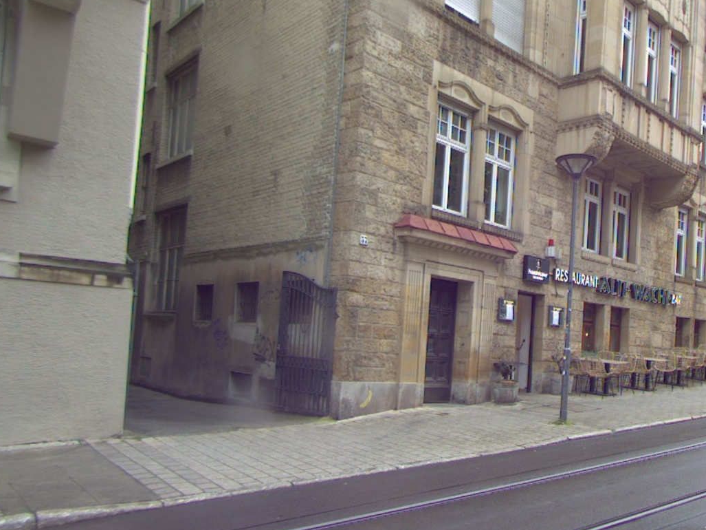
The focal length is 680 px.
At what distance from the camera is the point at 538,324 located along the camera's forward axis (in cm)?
1436

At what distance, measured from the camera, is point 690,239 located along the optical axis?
1954 cm

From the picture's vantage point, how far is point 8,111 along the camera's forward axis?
8212mm

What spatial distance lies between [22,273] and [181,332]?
7.54m

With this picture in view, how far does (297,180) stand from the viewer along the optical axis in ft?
40.7

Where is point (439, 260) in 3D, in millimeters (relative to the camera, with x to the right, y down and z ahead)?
(1586, -83, 12219)

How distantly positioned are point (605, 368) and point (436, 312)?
4.18m

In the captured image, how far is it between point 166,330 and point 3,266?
842 cm

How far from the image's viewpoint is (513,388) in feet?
41.4

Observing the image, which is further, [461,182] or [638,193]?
[638,193]

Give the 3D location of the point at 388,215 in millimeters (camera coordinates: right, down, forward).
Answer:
(621, -789, 11480)

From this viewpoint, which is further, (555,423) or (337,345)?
(337,345)

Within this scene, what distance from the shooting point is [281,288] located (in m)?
12.2

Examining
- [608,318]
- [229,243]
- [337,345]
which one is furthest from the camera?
[608,318]

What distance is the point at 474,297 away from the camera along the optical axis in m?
12.9

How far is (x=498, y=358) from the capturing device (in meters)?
12.8

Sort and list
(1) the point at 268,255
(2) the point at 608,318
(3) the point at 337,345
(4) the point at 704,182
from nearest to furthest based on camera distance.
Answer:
(3) the point at 337,345 → (1) the point at 268,255 → (2) the point at 608,318 → (4) the point at 704,182

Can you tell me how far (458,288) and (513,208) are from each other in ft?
7.41

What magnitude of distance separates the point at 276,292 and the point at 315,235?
151 centimetres

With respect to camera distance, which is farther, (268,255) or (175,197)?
(175,197)

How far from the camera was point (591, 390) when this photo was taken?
14.2m

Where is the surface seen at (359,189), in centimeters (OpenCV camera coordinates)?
(13, -116, 1115)

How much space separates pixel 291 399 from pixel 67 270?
14.4ft
